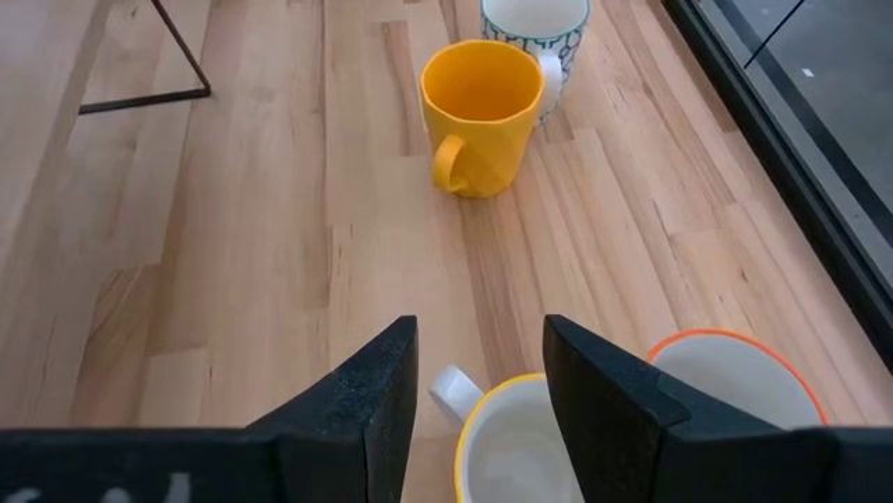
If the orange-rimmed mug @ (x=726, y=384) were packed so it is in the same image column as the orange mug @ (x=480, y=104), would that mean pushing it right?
No.
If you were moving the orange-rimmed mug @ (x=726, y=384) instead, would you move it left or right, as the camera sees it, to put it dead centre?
Left.
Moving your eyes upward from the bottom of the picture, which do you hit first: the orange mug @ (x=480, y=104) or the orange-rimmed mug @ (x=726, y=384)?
The orange-rimmed mug.
